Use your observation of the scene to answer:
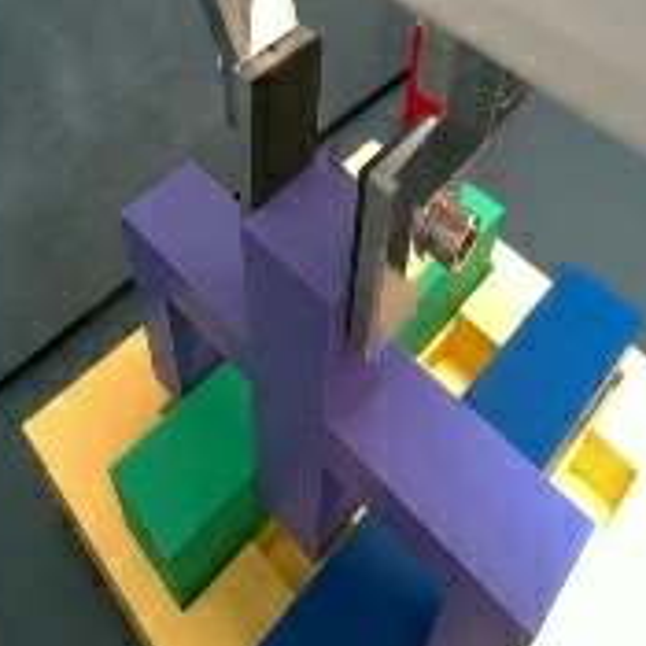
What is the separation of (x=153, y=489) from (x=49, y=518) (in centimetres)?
11.4

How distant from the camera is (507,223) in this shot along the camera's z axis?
1.352ft

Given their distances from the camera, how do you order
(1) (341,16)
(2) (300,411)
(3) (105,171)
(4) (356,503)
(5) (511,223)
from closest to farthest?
(2) (300,411)
(4) (356,503)
(3) (105,171)
(5) (511,223)
(1) (341,16)

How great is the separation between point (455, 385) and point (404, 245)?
0.198 meters

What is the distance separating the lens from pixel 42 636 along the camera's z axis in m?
0.247

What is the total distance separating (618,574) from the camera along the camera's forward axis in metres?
0.224

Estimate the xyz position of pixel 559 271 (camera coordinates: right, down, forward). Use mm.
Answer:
(154, -25, 391)

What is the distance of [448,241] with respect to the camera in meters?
0.112

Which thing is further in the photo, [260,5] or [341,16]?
[341,16]

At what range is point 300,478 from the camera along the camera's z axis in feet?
0.597

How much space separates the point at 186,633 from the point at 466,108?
0.544 feet

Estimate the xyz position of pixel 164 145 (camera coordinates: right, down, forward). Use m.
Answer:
(-0.101, -0.084, 0.368)

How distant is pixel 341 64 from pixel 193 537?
1.093 ft

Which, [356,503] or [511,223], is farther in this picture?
[511,223]

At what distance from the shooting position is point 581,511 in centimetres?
14.5

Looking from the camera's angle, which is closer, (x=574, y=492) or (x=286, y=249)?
(x=286, y=249)

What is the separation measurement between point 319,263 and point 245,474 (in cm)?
8.9

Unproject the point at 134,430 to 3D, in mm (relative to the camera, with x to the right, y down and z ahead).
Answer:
(-82, 35, 244)

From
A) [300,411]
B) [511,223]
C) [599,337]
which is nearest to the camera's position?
[300,411]

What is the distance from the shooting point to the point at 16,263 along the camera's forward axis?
315 mm

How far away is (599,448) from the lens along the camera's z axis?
26.0 centimetres

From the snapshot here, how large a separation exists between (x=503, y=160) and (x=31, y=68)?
1.069 feet

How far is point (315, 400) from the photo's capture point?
0.153m
